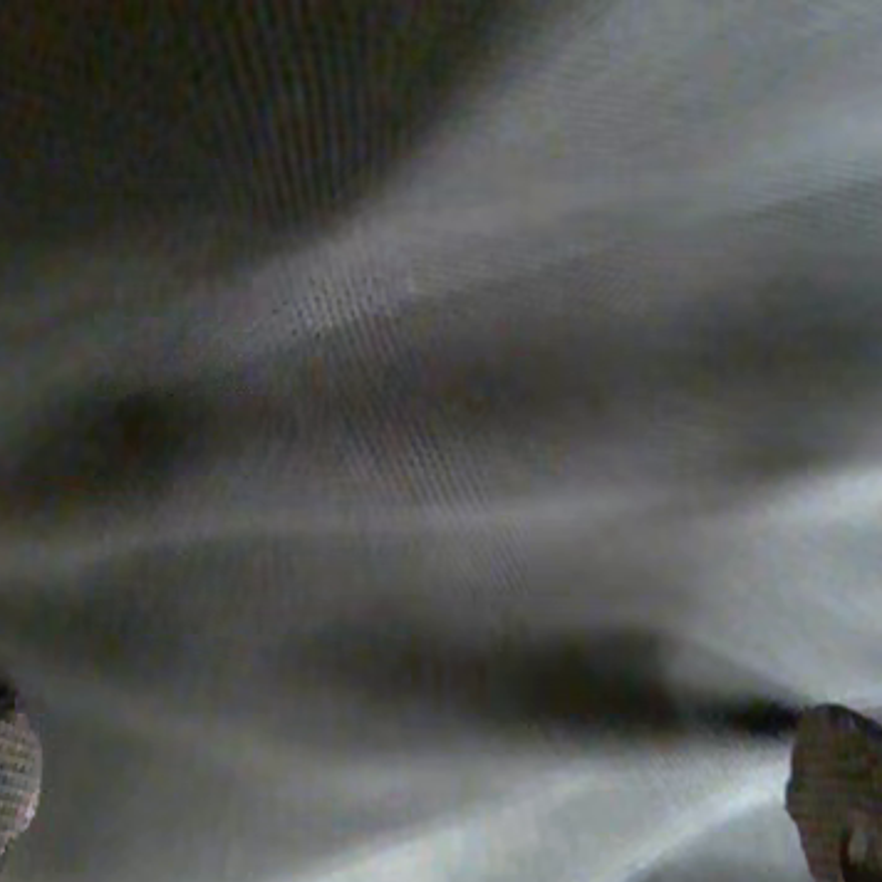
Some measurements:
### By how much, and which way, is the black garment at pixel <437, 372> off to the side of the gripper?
Looks like 0.4 centimeters right.

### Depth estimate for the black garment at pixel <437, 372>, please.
Somewhere near 9.6 centimeters.

